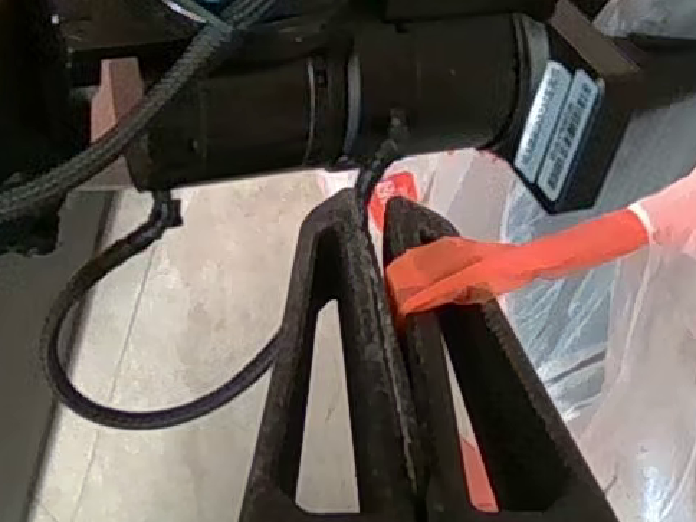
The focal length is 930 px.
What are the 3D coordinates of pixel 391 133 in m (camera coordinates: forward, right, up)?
(0.291, 0.013, 0.040)

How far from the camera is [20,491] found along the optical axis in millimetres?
1042

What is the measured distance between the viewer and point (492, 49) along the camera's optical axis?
11.64 inches

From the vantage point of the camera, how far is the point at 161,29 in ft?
0.81

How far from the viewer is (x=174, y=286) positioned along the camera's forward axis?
0.86m

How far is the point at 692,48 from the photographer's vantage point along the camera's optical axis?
1.123 ft

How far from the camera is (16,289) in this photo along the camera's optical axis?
940 mm

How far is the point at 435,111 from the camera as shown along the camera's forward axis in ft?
0.97

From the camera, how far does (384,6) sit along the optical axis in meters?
0.28

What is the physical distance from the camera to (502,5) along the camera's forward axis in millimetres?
293

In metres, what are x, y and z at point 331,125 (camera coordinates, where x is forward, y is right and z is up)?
(0.282, -0.006, 0.041)

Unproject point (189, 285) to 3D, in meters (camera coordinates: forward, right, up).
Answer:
(0.853, -0.150, -0.022)
